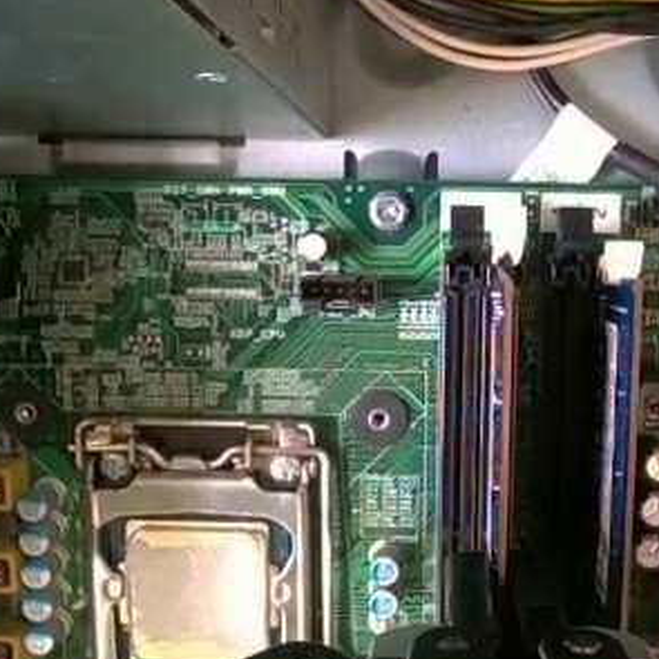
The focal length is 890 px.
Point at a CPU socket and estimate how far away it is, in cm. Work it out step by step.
Position in the image: (211, 537)
Opposite edges: (93, 567), (327, 546)
Apparent span = sqrt((327 - 93)**2 + (567 - 546)**2) = 235 px
Real span ~ 5.0 cm
Distance = focal length * real span / apparent span = 890 * 5.0 / 235 = 18.9 cm
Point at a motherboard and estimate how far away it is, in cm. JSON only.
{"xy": [70, 445], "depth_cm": 18.6}
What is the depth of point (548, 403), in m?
0.165
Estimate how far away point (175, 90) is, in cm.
12.5
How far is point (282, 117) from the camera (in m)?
0.150
